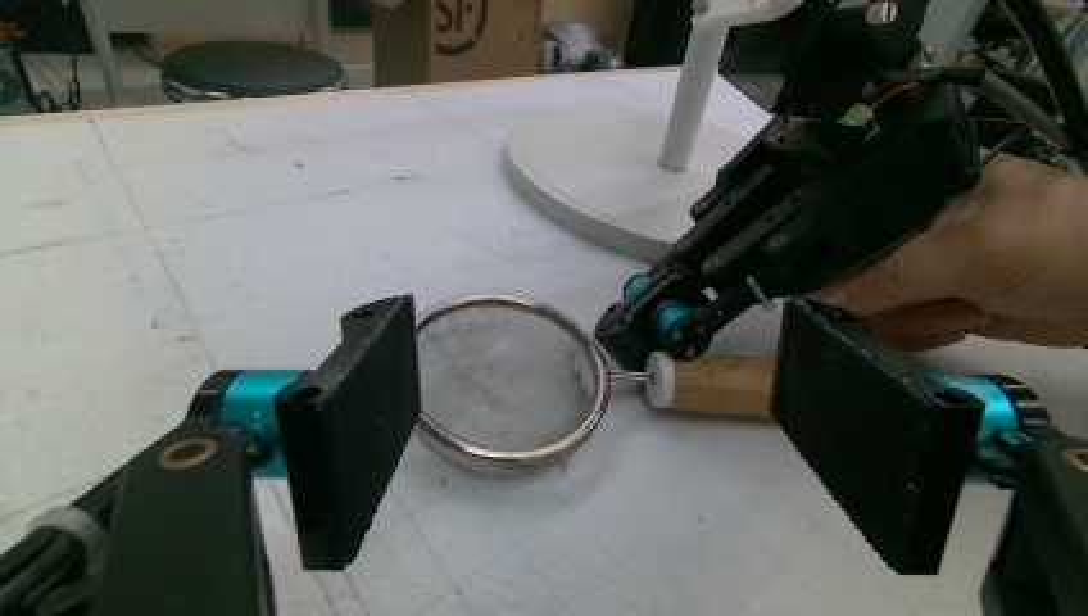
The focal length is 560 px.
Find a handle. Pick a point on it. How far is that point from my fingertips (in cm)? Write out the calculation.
Where the fingertips would meet: at (591, 344), depth ≈ 11.4 cm
Handle: at (714, 383), depth ≈ 18.9 cm
Forward = object depth − fingertip depth = 18.9 − 11.4 = 7.5 cm
Right of the fingertips ≈ 4.8 cm
Down from the fingertips ≈ 1.8 cm
Distance = √(forward² + right² + down²) = √(7.5² + 4.8² + 1.8²) = 9.1 cm
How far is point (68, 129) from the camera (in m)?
0.297
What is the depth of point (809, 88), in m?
0.171
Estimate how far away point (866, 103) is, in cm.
17.4
